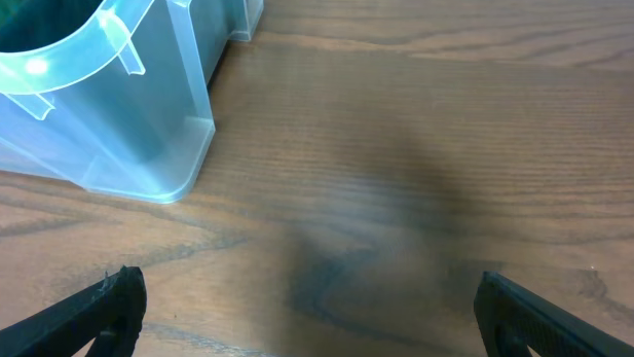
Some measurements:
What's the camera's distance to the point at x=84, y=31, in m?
Roughly 0.107 m
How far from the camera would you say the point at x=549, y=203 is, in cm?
Roughly 22.6 cm
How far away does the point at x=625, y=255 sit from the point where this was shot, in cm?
Roughly 20.9 cm
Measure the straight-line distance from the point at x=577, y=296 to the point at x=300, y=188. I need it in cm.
Roughly 17.8 cm
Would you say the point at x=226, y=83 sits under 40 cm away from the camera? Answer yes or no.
Yes
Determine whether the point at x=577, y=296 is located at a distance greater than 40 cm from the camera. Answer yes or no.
No
